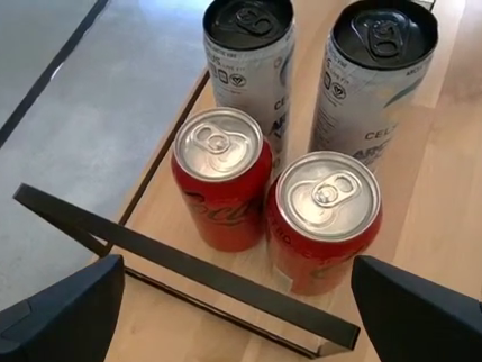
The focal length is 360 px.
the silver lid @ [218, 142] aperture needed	2.1 inches.
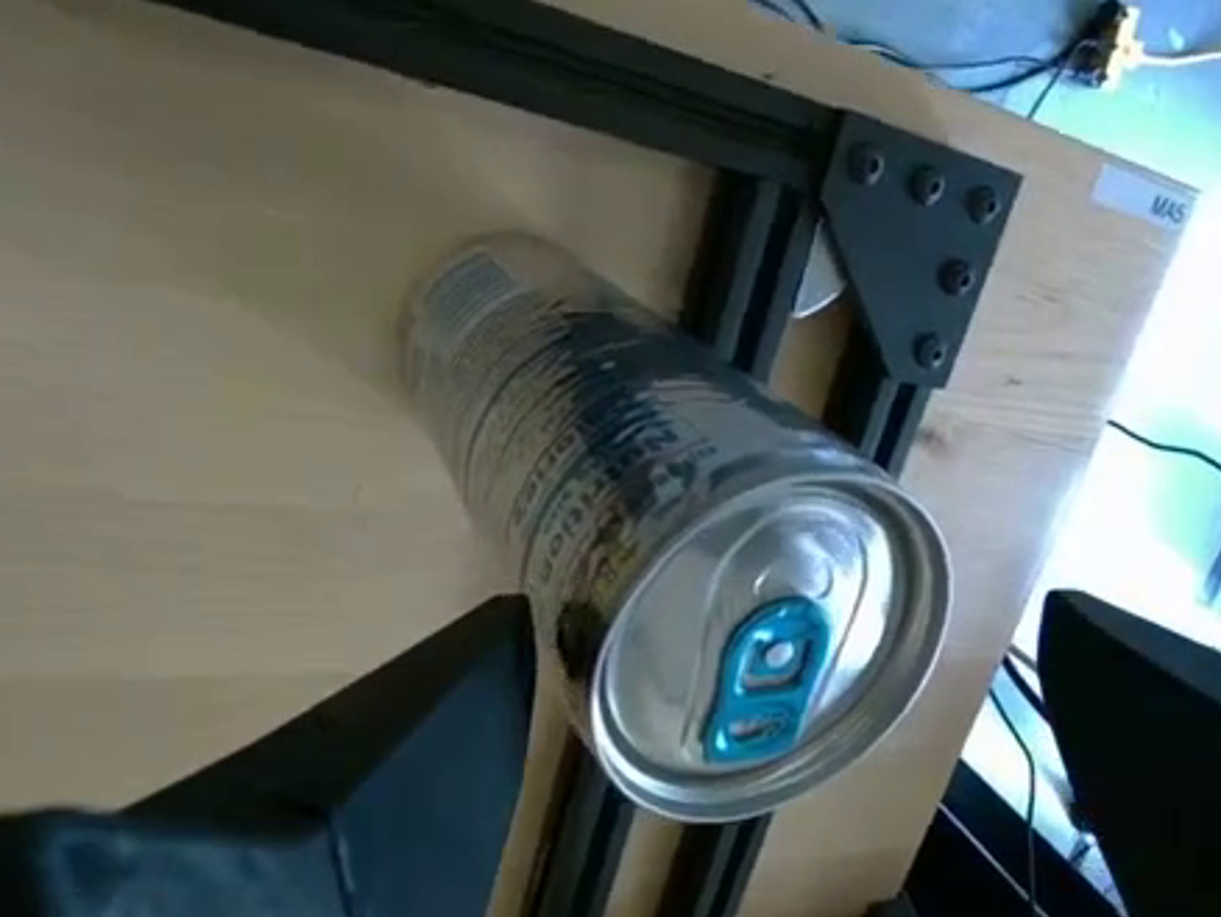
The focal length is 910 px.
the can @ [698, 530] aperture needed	1.9 inches.
